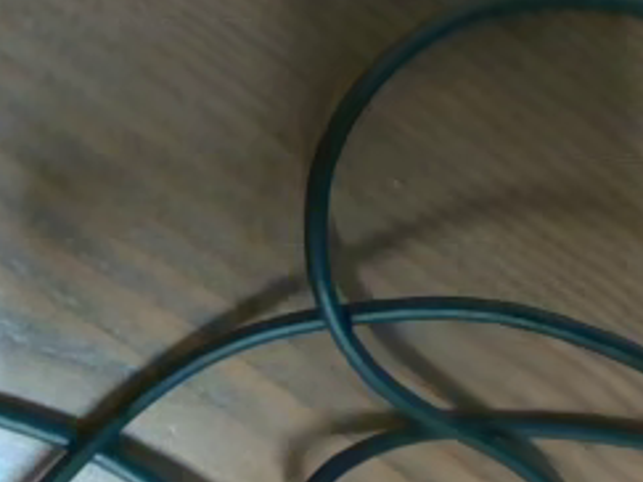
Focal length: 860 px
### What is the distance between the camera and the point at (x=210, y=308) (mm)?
179 millimeters from the camera.

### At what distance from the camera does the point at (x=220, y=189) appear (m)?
Maybe 0.18 meters.

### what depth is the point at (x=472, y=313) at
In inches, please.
I'd estimate 8 inches.

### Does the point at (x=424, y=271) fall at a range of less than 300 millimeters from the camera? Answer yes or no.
Yes.

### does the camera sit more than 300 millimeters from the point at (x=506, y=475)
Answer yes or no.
No.

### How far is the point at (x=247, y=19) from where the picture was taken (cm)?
Its depth is about 18 centimeters.

